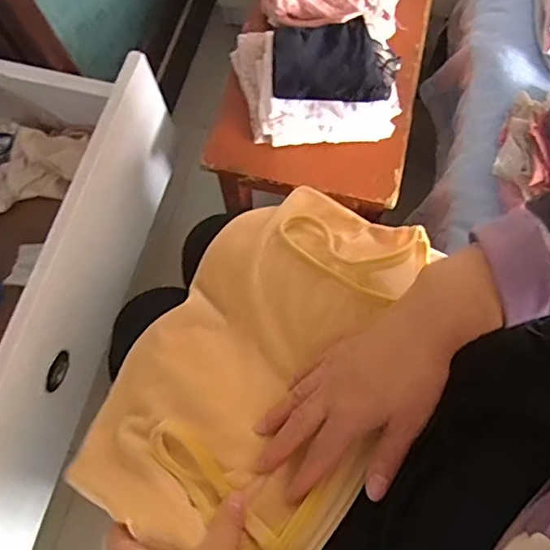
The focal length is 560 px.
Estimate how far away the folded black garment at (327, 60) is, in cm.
59.3
